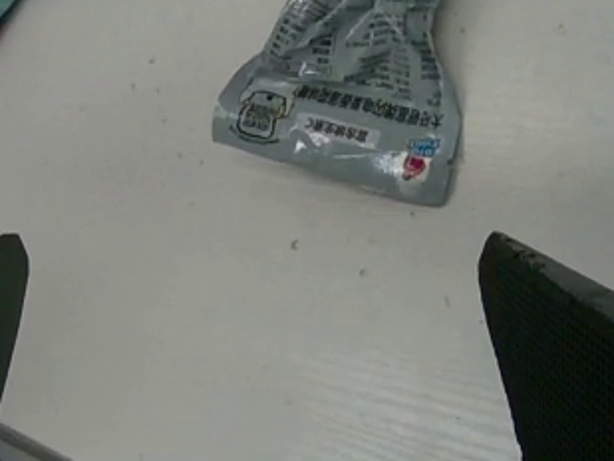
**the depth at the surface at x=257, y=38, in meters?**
Roughly 0.325m.

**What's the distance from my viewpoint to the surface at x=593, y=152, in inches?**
It's 9.6in away.

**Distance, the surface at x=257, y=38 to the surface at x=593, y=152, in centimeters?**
~14.7cm

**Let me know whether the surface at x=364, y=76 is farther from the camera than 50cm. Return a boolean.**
False

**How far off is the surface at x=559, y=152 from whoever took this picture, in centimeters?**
Approximately 25.1cm.

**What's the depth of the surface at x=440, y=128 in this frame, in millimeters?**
Around 269mm.

